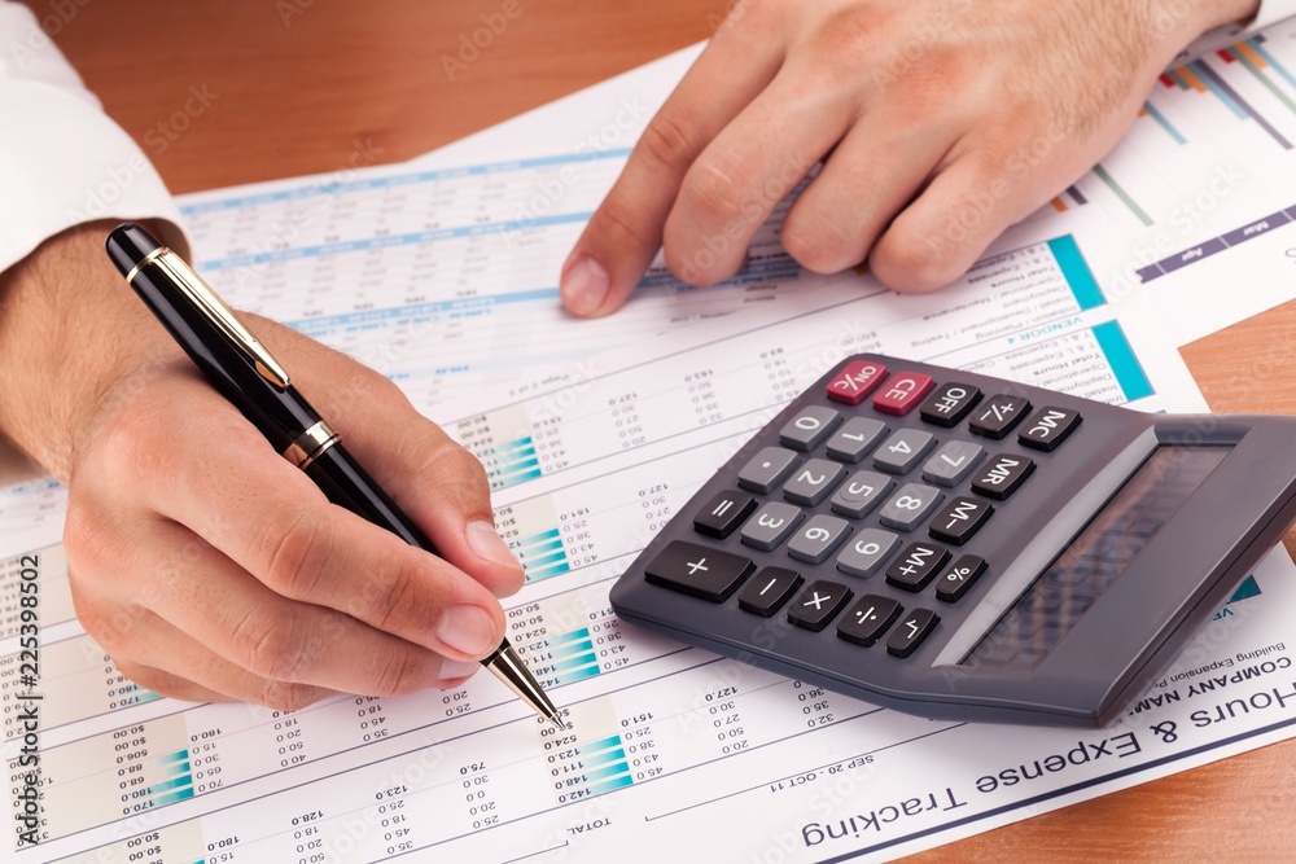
From this photo, how wide is the black ballpoint pen?
Answer: Approximately 10 millimetres.
Which would be longer on a tape measure, the calculator keypad or the pen clip?
Answer: The calculator keypad is the bigger object.
What does the pen clip measure across?
Answer: Just about 5 millimetres.
how far the calculator display screen at (x=1094, y=557) from the calculator keypad at (x=868, y=505)
Answer: It comes to 48 millimetres.
What's the distance to the calculator display screen from the camera position?
Answer: Roughly 349 millimetres from the viewpoint.
The black ballpoint pen, length end to end?
Answer: That's around 129 millimetres.
